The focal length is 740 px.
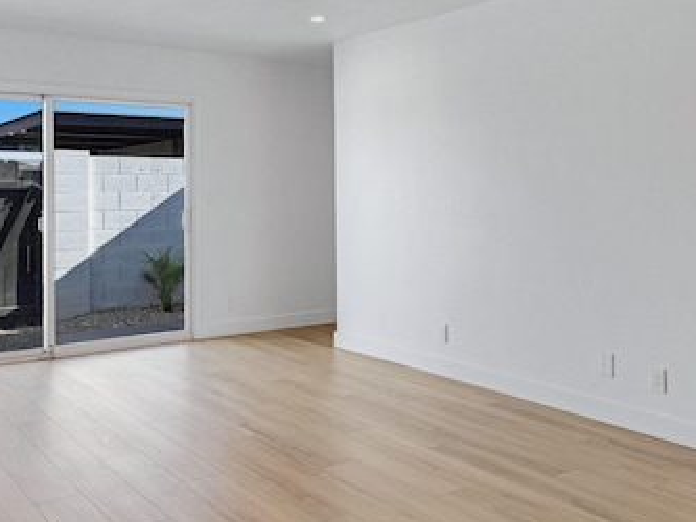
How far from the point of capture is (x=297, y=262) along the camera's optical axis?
22.8 ft

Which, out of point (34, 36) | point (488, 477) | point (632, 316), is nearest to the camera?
point (488, 477)

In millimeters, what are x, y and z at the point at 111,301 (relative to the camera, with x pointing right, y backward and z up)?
(-1961, -6070, -332)

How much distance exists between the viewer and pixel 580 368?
4.36 m

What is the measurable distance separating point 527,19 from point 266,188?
117 inches

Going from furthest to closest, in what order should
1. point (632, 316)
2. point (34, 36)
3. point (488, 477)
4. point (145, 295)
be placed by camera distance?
point (145, 295) → point (34, 36) → point (632, 316) → point (488, 477)

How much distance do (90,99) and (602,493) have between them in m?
4.49

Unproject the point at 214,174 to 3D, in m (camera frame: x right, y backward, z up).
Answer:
(-1.16, -6.31, 0.75)

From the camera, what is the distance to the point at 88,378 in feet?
16.3

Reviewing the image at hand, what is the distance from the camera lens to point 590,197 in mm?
4242

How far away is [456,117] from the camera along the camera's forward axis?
4.97 metres

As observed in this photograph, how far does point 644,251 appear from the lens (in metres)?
4.01

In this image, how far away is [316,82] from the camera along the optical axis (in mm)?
6922

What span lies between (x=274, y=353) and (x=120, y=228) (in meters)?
1.66

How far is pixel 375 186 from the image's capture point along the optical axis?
564 centimetres

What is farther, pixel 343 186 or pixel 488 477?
pixel 343 186

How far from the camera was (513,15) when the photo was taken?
4.55m

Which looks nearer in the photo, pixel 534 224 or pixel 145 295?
pixel 534 224

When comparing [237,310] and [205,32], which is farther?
[237,310]

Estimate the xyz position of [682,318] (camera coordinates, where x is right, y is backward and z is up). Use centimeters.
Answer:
(166, -388, -28)

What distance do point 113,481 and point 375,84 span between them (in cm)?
349

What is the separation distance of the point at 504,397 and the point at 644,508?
62.4 inches

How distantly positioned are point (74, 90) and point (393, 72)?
2445 millimetres
